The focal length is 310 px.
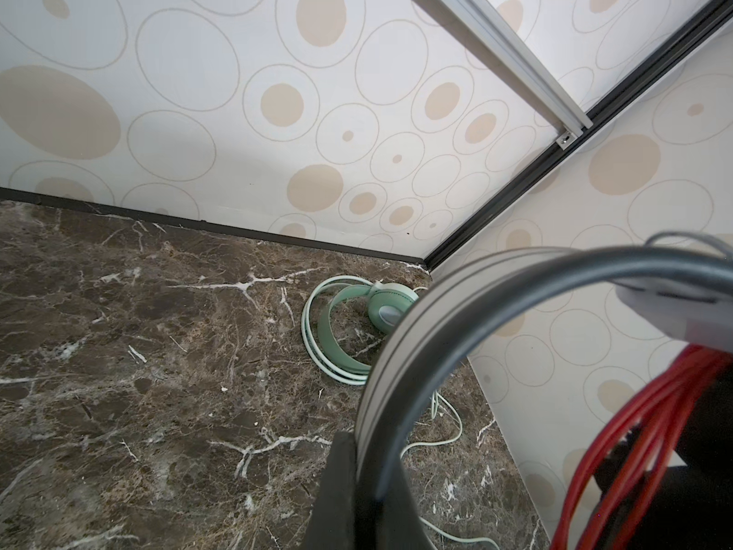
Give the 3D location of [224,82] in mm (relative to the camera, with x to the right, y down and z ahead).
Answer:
(-173, -219, 371)

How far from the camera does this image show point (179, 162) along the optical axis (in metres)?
0.43

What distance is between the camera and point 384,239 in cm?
74.8

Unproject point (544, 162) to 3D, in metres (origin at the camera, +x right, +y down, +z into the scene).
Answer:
(0.380, -0.226, 0.665)

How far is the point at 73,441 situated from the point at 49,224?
0.24 meters

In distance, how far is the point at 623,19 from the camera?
1.535ft

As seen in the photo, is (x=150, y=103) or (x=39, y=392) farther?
(x=150, y=103)

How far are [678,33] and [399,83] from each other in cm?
48.3

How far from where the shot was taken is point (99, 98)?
1.125ft

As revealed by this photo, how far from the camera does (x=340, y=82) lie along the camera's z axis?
0.41m

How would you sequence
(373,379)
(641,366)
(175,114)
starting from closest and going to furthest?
(373,379), (175,114), (641,366)

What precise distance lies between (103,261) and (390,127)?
0.44 m

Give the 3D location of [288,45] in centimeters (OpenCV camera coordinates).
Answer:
(-9.2, -25.3, 36.0)

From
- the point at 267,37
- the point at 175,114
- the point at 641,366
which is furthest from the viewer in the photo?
the point at 641,366

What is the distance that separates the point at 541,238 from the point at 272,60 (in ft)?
2.01

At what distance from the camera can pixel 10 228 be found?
0.34m

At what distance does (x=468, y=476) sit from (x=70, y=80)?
0.75 m

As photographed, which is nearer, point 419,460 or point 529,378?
point 419,460

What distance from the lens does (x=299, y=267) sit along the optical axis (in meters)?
0.56

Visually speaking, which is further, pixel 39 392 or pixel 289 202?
pixel 289 202

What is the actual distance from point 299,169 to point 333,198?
0.314 feet

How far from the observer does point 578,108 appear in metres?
0.55

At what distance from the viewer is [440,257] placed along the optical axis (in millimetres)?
857
